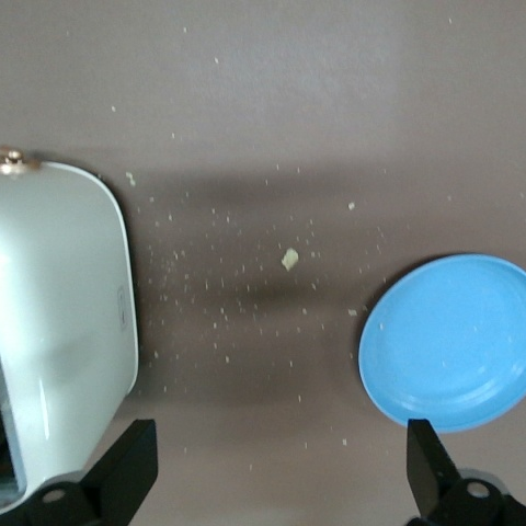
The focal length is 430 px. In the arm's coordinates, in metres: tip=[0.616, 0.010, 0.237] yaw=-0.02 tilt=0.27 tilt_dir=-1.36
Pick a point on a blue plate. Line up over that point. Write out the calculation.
Blue plate: at (456, 342)
Going straight down, the gripper lands at: (281, 244)
Error right in the picture ≈ 0.176 m
Error up in the picture ≈ -0.112 m
Picture right, in the arm's axes = (cos(yaw), sin(yaw)) = (cos(-0.02), sin(-0.02)) = (1.000, -0.020)
Picture up, in the arm's axes = (-sin(yaw), cos(yaw)) = (0.020, 1.000)
Move = error right × picture right + error up × picture up = 0.176 × (1.000, -0.020) + (-0.112) × (0.020, 1.000) = (0.174, -0.116) m
Target = tip + move = (0.616, 0.010) + (0.174, -0.116) = (0.790, -0.106) m
Length of the move = √(0.174² + (-0.116)²) = 0.209 m
Lined up before the move (within 0.02 m)? 0.209 ≥ 0.02, so no
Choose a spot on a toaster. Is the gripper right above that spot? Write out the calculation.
Toaster: at (47, 347)
Going straight down, the gripper lands at: (281, 244)
Error right in the picture ≈ -0.139 m
Error up in the picture ≈ -0.012 m
Picture right, in the arm's axes = (cos(yaw), sin(yaw)) = (cos(-0.02), sin(-0.02)) = (1.000, -0.020)
Picture up, in the arm's axes = (-sin(yaw), cos(yaw)) = (0.020, 1.000)
Move = error right × picture right + error up × picture up = -0.139 × (1.000, -0.020) + (-0.012) × (0.020, 1.000) = (-0.139, -0.009) m
Target = tip + move = (0.616, 0.010) + (-0.139, -0.009) = (0.477, 0.001) m
Length of the move = √((-0.139)² + (-0.009)²) = 0.139 m
Lined up (within 0.02 m)? 0.139 ≥ 0.02, so no
